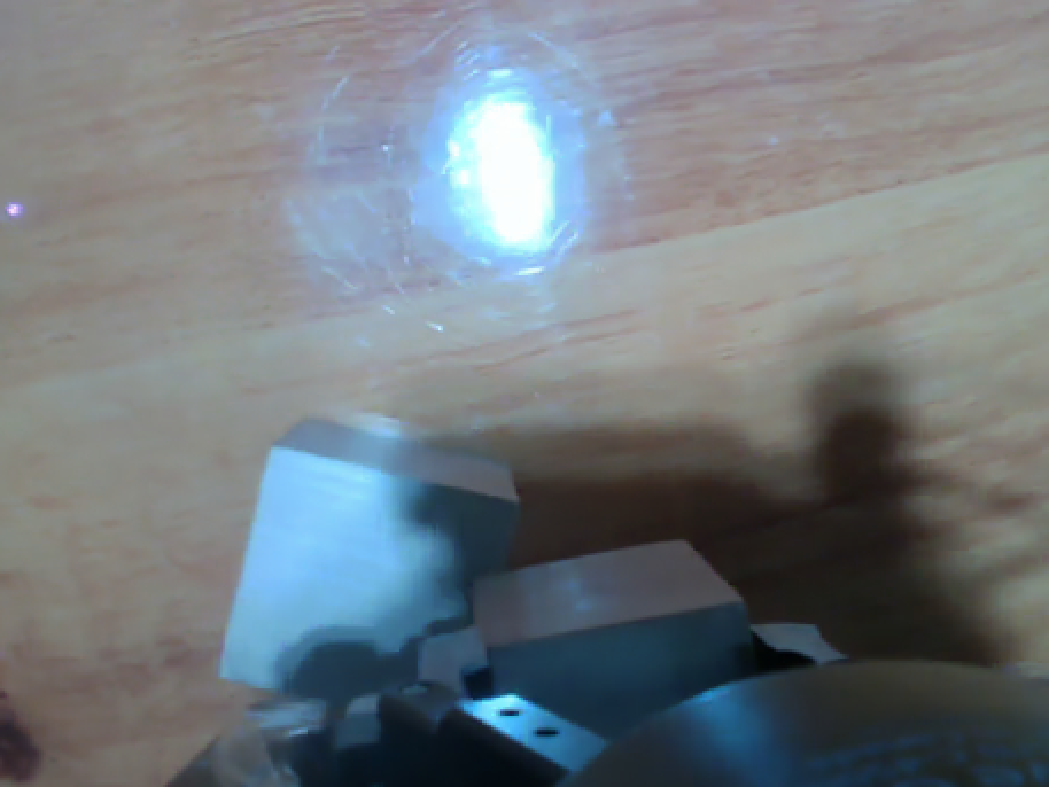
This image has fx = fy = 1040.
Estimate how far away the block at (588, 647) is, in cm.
16.5
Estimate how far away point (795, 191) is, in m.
0.288
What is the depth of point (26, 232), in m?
0.296
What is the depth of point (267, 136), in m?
0.291
